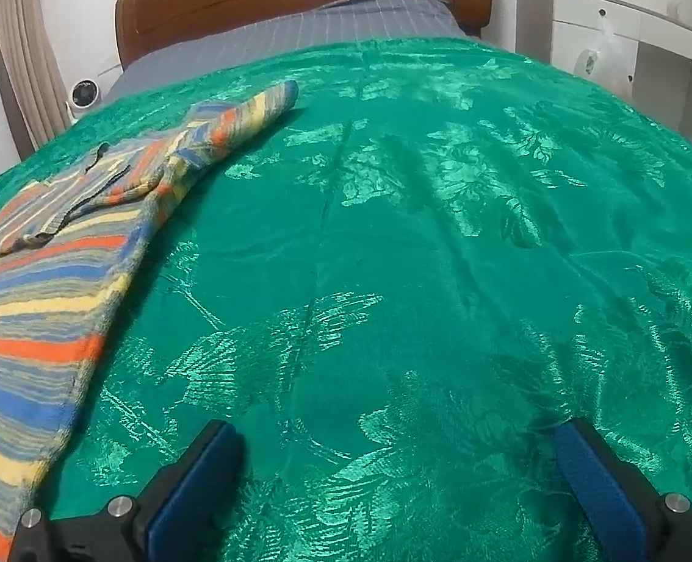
nearest to cam (the spot at pixel column 168, row 277|the spot at pixel column 476, row 410): spot at pixel column 476, row 410
farther from viewpoint the spot at pixel column 503, row 0 vs the spot at pixel column 393, row 391: spot at pixel column 503, row 0
sensor-to-spot at pixel column 636, row 413 distance (m): 0.090
depth to the spot at pixel column 248, row 412 (m): 0.111
